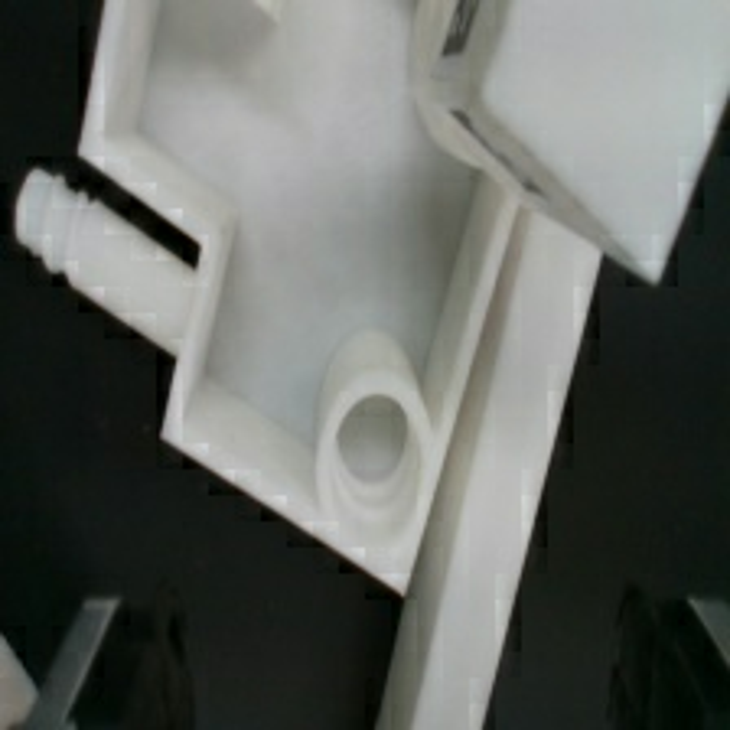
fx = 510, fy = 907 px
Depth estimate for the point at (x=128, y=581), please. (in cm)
16.8 cm
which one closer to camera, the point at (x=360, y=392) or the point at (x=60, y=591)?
The point at (x=360, y=392)
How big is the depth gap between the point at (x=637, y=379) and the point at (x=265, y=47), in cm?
2.2 cm
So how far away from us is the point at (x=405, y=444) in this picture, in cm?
15.7 cm
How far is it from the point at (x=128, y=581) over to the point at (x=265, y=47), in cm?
10.5 cm
